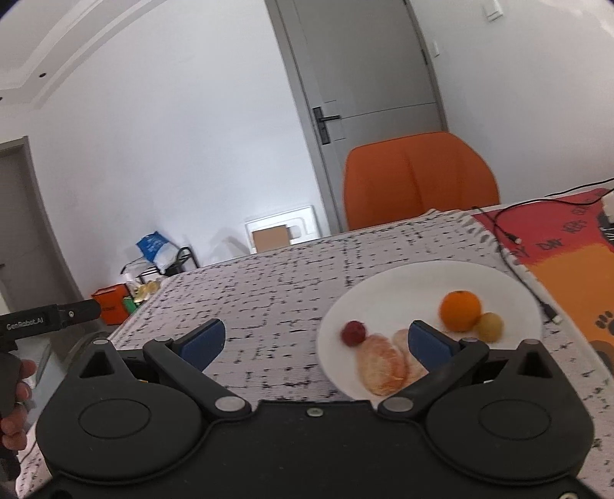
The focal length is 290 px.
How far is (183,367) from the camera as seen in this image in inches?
2.73

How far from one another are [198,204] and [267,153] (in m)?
0.60

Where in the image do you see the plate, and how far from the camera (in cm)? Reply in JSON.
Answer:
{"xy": [392, 292], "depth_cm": 30.9}

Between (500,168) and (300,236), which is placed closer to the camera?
(500,168)

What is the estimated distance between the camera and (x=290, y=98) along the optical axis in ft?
5.05

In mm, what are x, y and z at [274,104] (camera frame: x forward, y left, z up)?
(1561, 250, 902)

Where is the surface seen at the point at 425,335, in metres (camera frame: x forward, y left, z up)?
(0.107, -0.045, -0.033)

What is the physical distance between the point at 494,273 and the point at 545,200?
40.8cm

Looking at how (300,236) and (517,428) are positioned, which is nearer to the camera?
(517,428)

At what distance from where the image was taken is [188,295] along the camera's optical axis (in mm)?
508

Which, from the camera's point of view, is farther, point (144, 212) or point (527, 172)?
point (144, 212)

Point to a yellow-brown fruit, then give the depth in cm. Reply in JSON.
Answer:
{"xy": [488, 326], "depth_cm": 21.3}

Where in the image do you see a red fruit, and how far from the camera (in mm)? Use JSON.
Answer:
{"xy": [353, 332], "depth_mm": 261}

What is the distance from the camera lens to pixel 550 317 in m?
0.21

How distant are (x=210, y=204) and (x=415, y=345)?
191.8cm

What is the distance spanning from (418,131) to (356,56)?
601 mm

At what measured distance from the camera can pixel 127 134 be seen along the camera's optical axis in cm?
164.9

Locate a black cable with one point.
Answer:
(510, 238)

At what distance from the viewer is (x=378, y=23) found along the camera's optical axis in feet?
4.28

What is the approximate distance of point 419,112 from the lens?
1.52 m

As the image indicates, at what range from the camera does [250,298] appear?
16.79 inches
